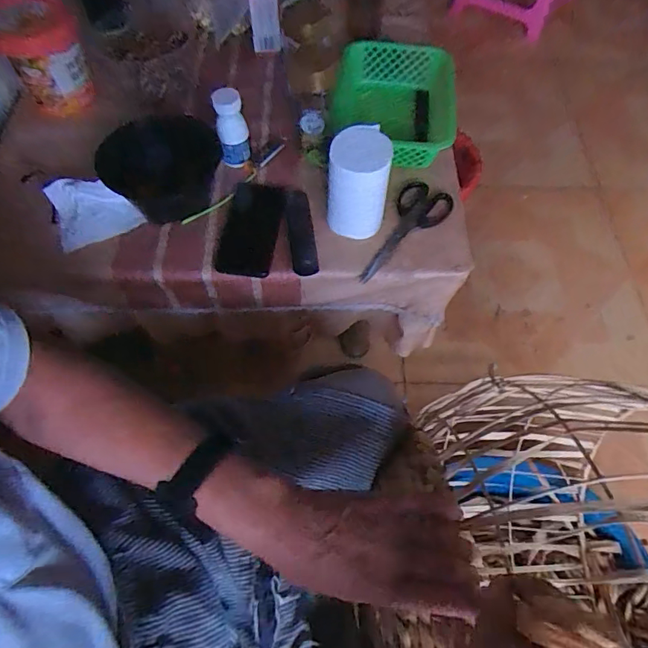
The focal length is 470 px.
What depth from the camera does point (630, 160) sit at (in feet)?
4.39

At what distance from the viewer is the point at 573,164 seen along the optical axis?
1315 millimetres

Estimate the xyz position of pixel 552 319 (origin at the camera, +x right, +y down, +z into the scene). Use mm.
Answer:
(543, -11, 1111)

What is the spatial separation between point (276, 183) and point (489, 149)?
89.9cm

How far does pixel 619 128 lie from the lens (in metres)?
1.40

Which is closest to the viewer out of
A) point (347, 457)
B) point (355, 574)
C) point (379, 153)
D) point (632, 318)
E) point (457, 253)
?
point (355, 574)

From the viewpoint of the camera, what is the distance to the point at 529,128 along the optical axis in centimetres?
137.6

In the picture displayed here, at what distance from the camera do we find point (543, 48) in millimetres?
1550

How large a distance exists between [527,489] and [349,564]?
22.87 inches

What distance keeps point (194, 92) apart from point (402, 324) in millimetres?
521

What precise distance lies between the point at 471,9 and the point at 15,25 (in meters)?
1.56

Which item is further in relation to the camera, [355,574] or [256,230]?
[256,230]

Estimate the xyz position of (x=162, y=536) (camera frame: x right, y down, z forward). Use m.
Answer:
(-0.153, 0.200, 0.441)

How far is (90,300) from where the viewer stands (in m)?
0.69

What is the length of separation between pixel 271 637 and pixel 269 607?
3.6 centimetres

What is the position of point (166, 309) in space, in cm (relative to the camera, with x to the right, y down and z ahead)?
(-24.0, -2.2, 71.2)

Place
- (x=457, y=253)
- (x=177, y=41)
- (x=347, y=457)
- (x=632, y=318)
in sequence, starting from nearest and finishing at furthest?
(x=347, y=457)
(x=457, y=253)
(x=177, y=41)
(x=632, y=318)

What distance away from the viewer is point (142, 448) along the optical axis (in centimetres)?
37.2

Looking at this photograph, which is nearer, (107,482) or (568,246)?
(107,482)

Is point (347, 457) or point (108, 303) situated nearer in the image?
point (347, 457)

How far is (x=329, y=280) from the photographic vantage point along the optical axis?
2.154ft

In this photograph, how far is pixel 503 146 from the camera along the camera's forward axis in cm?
138.0

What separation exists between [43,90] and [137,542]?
72.3 centimetres
